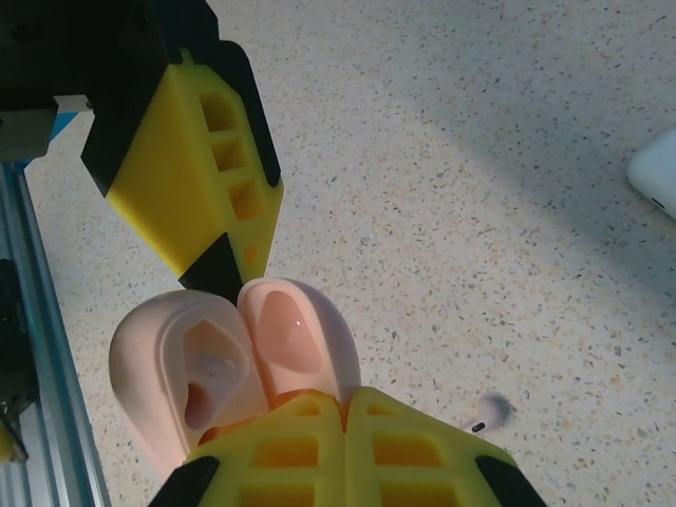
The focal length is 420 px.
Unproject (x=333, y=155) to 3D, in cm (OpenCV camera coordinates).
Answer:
(-0.5, -8.5, 34.4)

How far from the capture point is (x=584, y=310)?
230 mm

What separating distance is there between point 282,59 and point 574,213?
0.311 metres

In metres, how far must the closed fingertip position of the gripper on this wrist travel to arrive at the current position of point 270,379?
0.019

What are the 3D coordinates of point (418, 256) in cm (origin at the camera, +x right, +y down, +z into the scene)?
(5.4, -0.1, 28.2)

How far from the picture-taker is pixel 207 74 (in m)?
0.099

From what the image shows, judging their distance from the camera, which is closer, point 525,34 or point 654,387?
point 654,387

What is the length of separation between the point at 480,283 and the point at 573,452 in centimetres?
10.2

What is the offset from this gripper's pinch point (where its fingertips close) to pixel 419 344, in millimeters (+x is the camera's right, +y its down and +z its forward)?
(49, 20, 168)

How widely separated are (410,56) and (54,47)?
1.002 ft

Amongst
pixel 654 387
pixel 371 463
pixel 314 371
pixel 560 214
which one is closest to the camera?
pixel 371 463

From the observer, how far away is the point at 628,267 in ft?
0.748

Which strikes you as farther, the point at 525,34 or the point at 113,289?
the point at 113,289

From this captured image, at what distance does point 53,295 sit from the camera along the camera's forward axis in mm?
442

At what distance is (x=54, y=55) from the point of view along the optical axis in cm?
9.6

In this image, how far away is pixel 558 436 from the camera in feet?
0.706

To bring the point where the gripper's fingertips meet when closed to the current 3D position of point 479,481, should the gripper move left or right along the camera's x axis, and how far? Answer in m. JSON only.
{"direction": "right", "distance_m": 0.018}

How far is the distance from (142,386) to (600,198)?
10.33 inches

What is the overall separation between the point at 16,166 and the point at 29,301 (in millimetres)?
250

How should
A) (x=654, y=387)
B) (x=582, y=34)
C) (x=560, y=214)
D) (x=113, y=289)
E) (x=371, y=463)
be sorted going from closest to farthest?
1. (x=371, y=463)
2. (x=654, y=387)
3. (x=560, y=214)
4. (x=582, y=34)
5. (x=113, y=289)

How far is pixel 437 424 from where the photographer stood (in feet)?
0.238

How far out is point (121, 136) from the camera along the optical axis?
0.106m

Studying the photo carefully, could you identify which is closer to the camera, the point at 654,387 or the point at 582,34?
the point at 654,387

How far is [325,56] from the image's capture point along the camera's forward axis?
390mm

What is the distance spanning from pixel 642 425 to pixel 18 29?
0.281 m

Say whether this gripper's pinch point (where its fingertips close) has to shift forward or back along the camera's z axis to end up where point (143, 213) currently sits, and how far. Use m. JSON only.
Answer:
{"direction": "forward", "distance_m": 0.018}

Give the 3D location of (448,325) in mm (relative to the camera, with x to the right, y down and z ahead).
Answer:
(68, 43, 258)
